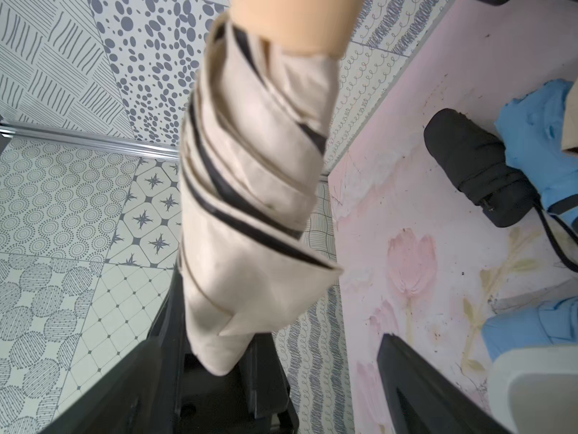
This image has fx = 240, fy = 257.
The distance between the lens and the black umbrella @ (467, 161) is 31 centimeters.
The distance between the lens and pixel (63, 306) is 49 centimeters.
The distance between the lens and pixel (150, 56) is 48 centimeters.
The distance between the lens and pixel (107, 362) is 48 centimeters.
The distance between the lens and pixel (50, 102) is 55 centimeters.
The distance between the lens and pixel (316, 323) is 65 centimeters.
